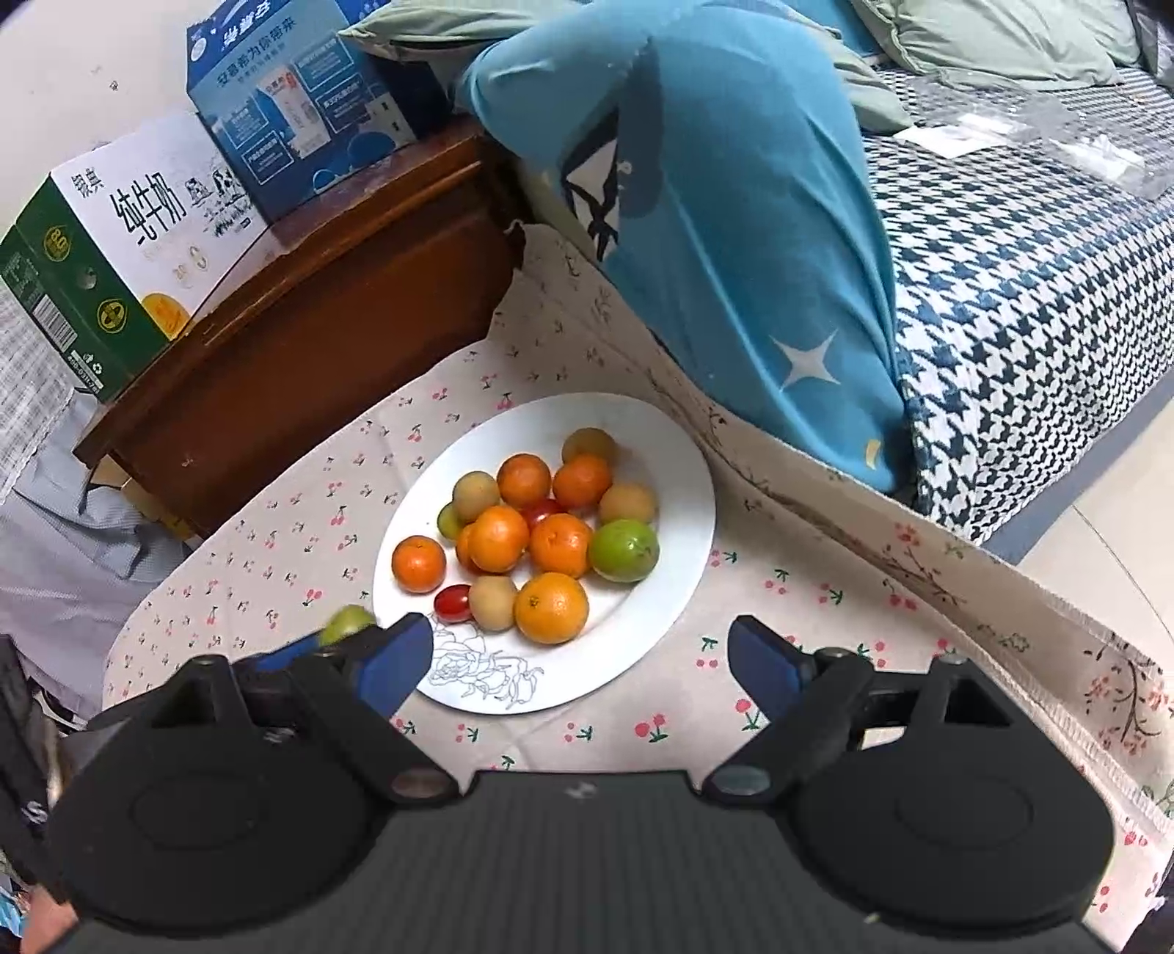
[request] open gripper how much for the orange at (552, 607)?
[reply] 3.4 cm
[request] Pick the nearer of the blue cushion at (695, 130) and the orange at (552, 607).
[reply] the blue cushion
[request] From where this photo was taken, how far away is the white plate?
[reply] 24.9 cm
